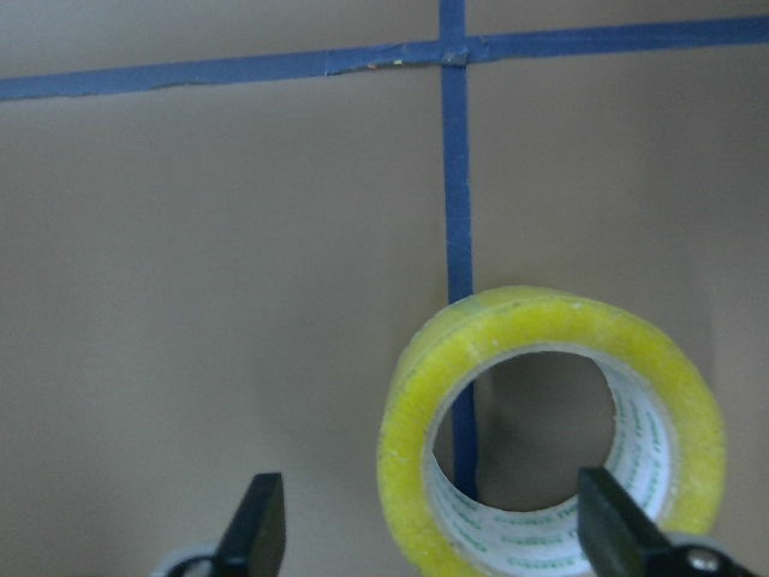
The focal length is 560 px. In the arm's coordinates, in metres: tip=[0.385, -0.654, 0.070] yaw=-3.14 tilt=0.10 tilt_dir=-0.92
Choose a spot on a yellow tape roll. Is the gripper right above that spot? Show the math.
Yellow tape roll: pixel (666, 456)
Where the gripper would land: (428, 466)
Gap right in the picture ~ 0.077 m
Gap up in the picture ~ 0.003 m
Picture right, in the arm's axes = (cos(yaw), sin(yaw)) = (cos(-3.14), sin(-3.14)) = (-1.000, -0.002)
Picture up, in the arm's axes = (-sin(yaw), cos(yaw)) = (0.002, -1.000)
Move = gap right * picture right + gap up * picture up = 0.077 * (-1.000, -0.002) + 0.003 * (0.002, -1.000) = (-0.077, -0.003) m
Target = tip + move = (0.385, -0.654) + (-0.077, -0.003) = (0.308, -0.657) m
Length of the move = sqrt((-0.077)**2 + (-0.003)**2) = 0.077 m
Lined up (within 0.02 m)? 0.077 >= 0.02, so no
